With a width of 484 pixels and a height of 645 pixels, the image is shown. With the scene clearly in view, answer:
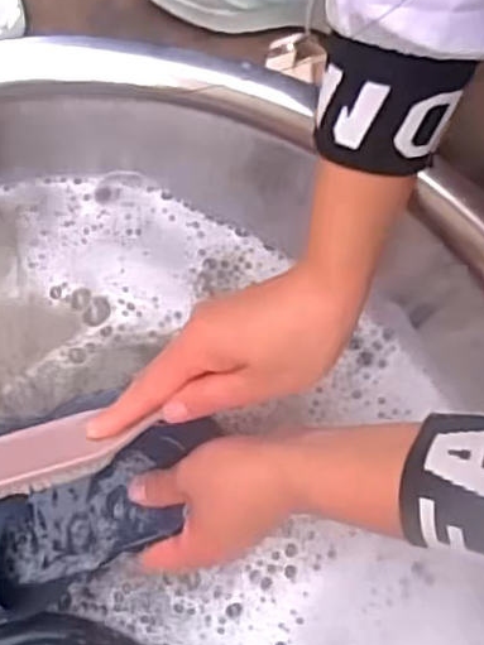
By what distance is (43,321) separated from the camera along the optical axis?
20.23 inches

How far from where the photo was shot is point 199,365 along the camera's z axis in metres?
0.436

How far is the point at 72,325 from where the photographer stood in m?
0.514

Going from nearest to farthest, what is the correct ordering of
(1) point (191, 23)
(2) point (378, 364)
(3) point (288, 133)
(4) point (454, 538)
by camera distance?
1. (4) point (454, 538)
2. (3) point (288, 133)
3. (2) point (378, 364)
4. (1) point (191, 23)

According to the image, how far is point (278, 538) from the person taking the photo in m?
0.501

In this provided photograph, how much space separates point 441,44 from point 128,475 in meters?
0.311

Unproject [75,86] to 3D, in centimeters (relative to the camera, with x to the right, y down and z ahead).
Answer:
(-10.1, -14.3, 46.3)

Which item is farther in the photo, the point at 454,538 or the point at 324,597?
the point at 324,597

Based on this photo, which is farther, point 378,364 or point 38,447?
point 378,364

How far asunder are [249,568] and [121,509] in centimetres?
8.5

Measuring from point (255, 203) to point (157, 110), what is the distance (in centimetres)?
10.0

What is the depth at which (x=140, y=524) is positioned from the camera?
0.501m

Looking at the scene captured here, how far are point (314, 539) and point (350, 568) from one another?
0.028 m

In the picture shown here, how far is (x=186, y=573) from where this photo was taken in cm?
48.9

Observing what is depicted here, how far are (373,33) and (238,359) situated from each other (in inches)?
6.85

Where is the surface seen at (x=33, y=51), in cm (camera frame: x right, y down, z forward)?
(-12.3, -16.2, 44.9)

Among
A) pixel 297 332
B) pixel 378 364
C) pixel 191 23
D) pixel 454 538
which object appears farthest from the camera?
pixel 191 23

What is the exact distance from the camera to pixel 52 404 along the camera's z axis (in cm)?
50.4

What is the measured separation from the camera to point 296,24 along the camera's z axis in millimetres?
638

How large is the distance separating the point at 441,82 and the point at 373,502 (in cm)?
20.5

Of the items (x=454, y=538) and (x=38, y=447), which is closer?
(x=454, y=538)

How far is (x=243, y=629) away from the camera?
49.1 centimetres

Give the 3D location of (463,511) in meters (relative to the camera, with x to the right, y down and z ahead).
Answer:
(0.096, 0.083, 0.377)
